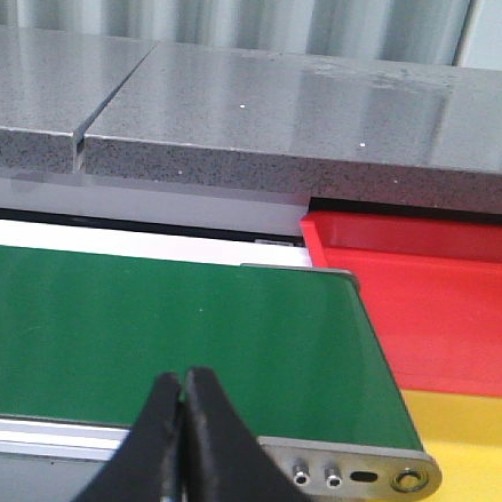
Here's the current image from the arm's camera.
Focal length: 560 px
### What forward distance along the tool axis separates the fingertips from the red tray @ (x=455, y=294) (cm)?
35.8 centimetres

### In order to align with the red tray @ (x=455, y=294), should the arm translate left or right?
Right

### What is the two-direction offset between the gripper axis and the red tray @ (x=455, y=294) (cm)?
Right: 23.4 centimetres, down: 13.0 centimetres

